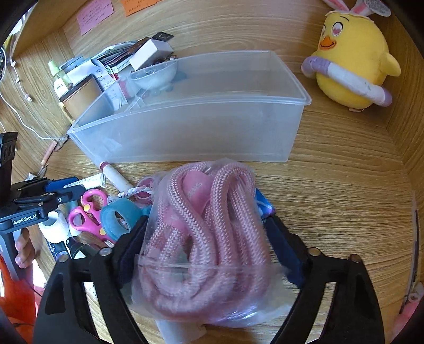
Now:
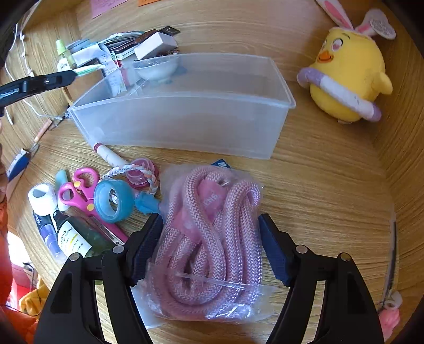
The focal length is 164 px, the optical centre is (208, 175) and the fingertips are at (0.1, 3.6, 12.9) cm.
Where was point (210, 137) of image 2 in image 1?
[222, 143]
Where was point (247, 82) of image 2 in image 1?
[252, 80]
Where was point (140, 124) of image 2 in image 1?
[144, 138]
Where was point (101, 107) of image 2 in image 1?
[101, 125]
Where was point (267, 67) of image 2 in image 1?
[270, 62]
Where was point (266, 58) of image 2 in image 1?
[267, 51]
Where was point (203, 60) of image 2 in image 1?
[202, 61]
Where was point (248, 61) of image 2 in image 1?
[249, 57]
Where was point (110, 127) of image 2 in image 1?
[115, 144]
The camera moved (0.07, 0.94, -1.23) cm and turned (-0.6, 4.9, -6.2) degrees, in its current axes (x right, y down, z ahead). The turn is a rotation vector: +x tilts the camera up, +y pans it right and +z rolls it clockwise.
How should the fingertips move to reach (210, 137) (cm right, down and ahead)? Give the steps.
In image 1: (222, 143)
Lens distortion: small
Corrected for the turn = (222, 143) rotated by (0.6, -4.9, 6.2) degrees = (211, 142)
Shift in y = 142 - 137 = 5 px, too small to triangulate
Estimated depth ≈ 15.8 cm
Right of the camera = (x - centre x) * depth / focal length = (210 - 208) * 15.8 / 164 = 0.2 cm
Down from the camera = (y - centre y) * depth / focal length = (137 - 175) * 15.8 / 164 = -3.7 cm
From the fingertips = (right, down, depth) - fingertips = (0.2, -3.7, 15.8) - (0.1, 3.6, 12.9) = (0.1, -7.3, 2.9) cm
Between the fingers? no
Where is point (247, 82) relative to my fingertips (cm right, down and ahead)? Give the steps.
In image 1: (252, 80)
Lens distortion: too large to triangulate
Estimated depth ≈ 23.5 cm
Right of the camera ≈ 6.5 cm
Down from the camera ≈ -15.4 cm
From the fingertips = (right, down, depth) - fingertips = (6.5, -15.4, 23.5) - (0.1, 3.6, 12.9) = (6.4, -19.0, 10.6) cm
Between the fingers? no
